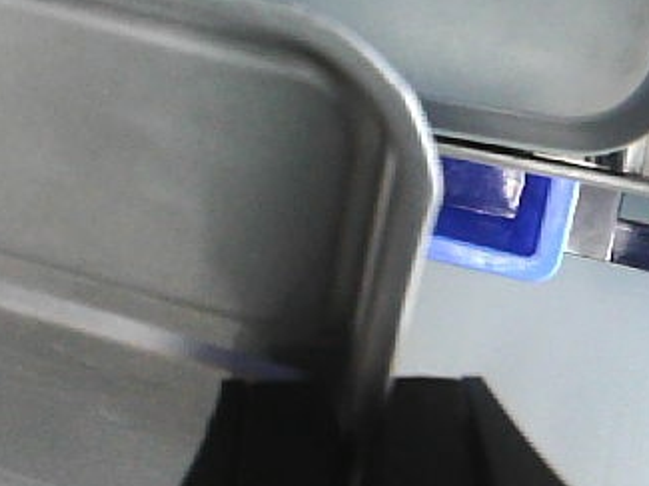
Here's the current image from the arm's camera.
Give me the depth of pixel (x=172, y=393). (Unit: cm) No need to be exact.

About 15 centimetres from the camera.

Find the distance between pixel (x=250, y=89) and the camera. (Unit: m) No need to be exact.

Looks like 0.13 metres.

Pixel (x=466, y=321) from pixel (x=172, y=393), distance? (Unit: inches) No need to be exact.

The distance is about 38 inches.

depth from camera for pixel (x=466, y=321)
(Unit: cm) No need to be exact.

Roughly 108 centimetres.

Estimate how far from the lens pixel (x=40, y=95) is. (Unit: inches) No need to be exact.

I'd say 5 inches.

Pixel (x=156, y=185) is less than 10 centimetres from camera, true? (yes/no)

No

